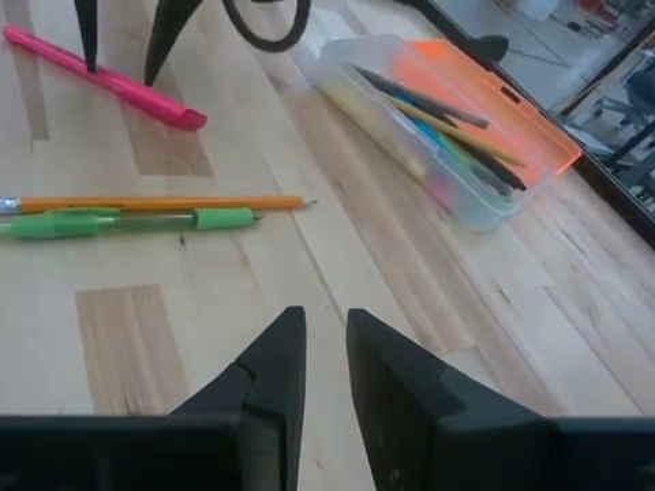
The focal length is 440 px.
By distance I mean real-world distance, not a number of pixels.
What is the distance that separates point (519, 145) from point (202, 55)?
306 mm

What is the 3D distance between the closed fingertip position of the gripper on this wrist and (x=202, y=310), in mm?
119

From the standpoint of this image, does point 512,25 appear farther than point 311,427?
Yes

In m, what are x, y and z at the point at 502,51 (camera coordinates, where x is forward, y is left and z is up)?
(0.716, -0.270, 0.302)

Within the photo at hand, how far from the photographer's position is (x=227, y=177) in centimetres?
28.0

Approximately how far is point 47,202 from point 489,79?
0.522 m

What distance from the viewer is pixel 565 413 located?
28.5 centimetres

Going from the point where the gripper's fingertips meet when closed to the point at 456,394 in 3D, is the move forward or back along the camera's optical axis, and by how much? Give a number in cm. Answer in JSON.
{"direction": "back", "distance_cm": 4.3}

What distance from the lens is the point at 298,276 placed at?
0.255 m

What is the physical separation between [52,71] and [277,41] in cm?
22.4

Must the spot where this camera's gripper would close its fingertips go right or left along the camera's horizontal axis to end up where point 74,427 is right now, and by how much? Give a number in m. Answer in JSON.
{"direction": "left", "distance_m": 0.020}

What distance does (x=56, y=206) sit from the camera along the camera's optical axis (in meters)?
0.202

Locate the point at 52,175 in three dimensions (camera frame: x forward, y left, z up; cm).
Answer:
(21.9, 14.3, 3.7)

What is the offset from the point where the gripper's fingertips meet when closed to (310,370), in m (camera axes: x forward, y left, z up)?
(0.109, 0.009, -0.042)

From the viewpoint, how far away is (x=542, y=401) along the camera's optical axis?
0.282m

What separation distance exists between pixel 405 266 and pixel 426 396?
0.797 feet

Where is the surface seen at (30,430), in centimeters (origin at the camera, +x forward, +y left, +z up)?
(3.3, 2.4, -1.5)

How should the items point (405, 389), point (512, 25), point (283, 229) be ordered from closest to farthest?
point (405, 389) → point (283, 229) → point (512, 25)

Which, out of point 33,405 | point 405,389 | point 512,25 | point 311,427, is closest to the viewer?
point 405,389

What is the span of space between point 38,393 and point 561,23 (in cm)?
503.8

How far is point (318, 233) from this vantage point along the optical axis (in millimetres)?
285

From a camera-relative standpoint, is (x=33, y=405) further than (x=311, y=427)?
No

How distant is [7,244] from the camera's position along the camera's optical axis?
0.185 metres

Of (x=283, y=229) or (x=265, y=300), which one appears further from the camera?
(x=283, y=229)

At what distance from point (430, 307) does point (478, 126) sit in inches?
9.05

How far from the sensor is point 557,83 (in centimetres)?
378.9

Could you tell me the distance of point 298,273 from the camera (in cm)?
25.5
